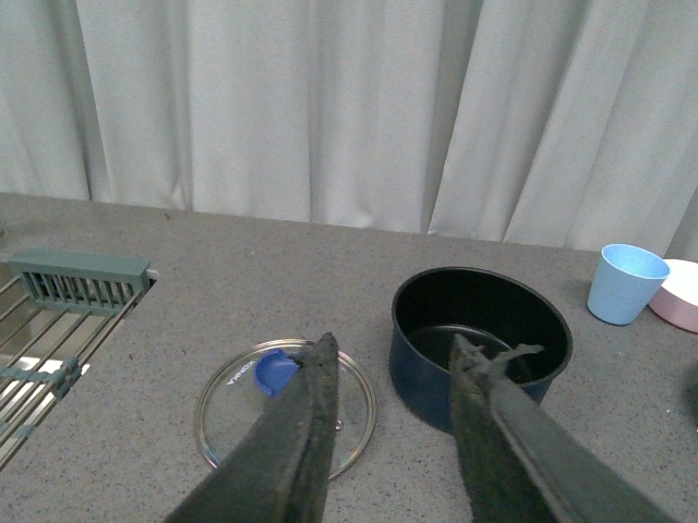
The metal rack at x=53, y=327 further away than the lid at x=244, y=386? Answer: Yep.
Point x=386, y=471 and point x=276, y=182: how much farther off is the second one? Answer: ~0.329 m.
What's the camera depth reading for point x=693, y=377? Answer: ~0.490 m.
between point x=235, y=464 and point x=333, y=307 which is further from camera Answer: Point x=333, y=307.
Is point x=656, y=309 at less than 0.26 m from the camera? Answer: Nope.
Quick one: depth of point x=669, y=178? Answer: ~0.637 m.
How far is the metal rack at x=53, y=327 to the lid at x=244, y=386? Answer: ~0.337 m.
